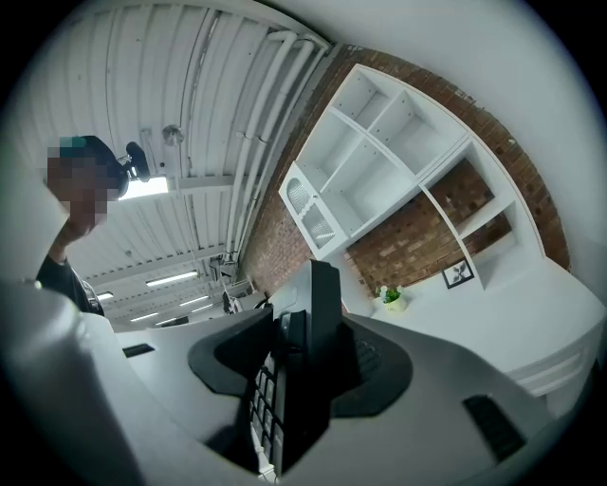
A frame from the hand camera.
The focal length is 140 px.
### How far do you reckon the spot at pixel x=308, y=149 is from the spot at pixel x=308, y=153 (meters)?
around 0.030 meters

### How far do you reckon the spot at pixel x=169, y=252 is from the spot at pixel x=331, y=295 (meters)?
around 3.976 meters

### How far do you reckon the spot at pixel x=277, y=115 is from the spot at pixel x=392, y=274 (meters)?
around 1.597 meters

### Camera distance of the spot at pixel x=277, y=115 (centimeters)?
around 104.4 centimeters

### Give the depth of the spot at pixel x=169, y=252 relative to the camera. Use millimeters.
around 2583 millimeters

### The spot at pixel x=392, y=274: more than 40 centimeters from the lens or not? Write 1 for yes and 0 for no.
1

